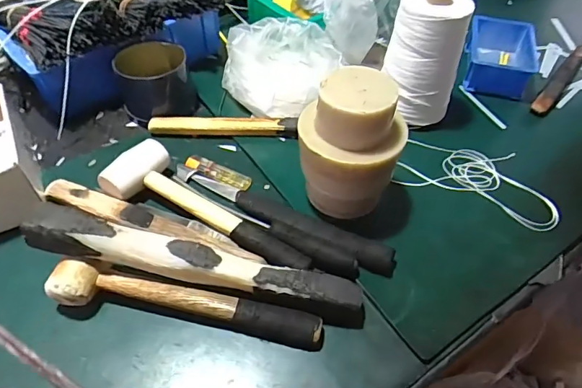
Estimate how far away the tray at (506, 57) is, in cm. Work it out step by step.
Edge pixels: (509, 19), (497, 96)
Actual size ≈ 12.6 cm
Size in the image = sqrt((509 - 497)^2 + (96 - 19)^2) = 78 px
Focal length ≈ 440 px
Distance = focal length * actual size / size in the image = 440 * 12.6 / 78 = 71.1 cm
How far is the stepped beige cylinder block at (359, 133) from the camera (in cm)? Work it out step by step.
Edge pixels: (351, 65), (351, 219)
Actual size ≈ 16.5 cm
Size in the image = 219 - 65 = 154 px
Distance = focal length * actual size / size in the image = 440 * 16.5 / 154 = 47.1 cm
